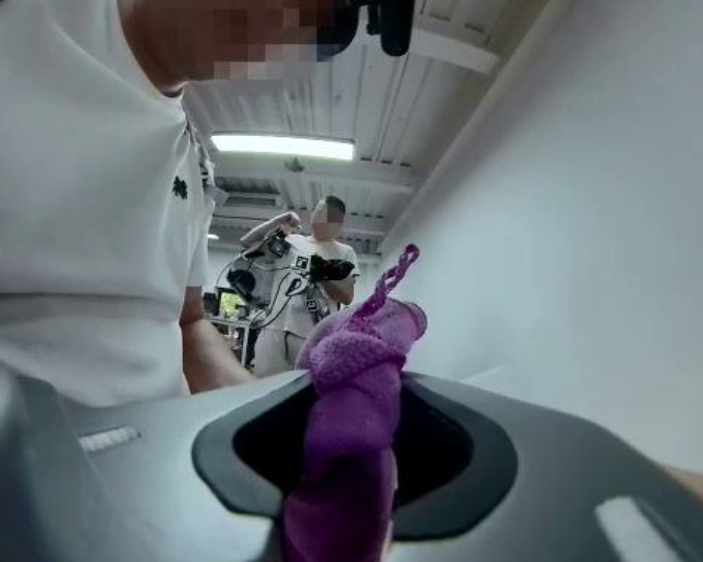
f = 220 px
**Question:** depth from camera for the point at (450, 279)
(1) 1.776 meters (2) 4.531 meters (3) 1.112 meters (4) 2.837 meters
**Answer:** 1

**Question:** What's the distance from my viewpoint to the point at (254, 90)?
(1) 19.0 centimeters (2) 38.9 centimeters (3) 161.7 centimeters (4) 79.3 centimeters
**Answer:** 3

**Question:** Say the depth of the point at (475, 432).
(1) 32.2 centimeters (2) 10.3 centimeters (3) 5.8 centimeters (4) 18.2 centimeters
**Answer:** 3

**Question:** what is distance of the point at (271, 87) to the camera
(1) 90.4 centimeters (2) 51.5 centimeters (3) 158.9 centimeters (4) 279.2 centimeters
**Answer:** 3

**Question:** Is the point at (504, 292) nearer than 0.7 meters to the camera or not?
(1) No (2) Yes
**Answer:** 1

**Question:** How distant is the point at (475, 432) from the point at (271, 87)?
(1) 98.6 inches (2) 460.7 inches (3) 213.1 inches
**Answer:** 1

